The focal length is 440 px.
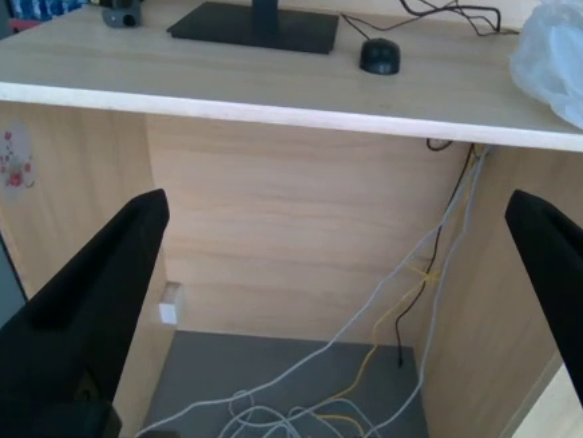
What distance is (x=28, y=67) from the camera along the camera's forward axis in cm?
45.3

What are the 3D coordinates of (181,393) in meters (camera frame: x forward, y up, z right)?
(1.143, -0.458, -0.288)

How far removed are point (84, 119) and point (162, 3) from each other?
22.3 centimetres

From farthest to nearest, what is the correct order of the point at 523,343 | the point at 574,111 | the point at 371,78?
1. the point at 523,343
2. the point at 371,78
3. the point at 574,111

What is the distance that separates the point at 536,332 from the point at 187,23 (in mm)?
684

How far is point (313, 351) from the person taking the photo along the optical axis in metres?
1.212

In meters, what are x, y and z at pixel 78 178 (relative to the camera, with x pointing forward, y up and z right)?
(0.660, 0.060, -0.319)

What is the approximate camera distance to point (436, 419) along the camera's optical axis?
3.376ft

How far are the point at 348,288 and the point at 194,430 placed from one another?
522mm

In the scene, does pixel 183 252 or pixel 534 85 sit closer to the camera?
pixel 534 85

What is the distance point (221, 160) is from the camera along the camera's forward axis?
930 mm

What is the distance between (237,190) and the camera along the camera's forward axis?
97.7cm

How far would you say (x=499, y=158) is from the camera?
0.779 metres

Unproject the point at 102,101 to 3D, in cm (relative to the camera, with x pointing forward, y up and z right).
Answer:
(42.5, 11.4, -18.3)

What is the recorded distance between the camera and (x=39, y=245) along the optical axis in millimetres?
587

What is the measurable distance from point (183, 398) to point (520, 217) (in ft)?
3.822

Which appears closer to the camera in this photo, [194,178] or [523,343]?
[523,343]

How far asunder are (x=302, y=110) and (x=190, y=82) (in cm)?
12.1

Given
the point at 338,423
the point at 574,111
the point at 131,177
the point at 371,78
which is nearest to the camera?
the point at 574,111

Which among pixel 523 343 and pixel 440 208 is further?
pixel 440 208

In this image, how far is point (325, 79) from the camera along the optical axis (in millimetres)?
462

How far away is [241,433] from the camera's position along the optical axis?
105.7 cm

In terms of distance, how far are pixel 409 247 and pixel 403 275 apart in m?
0.084
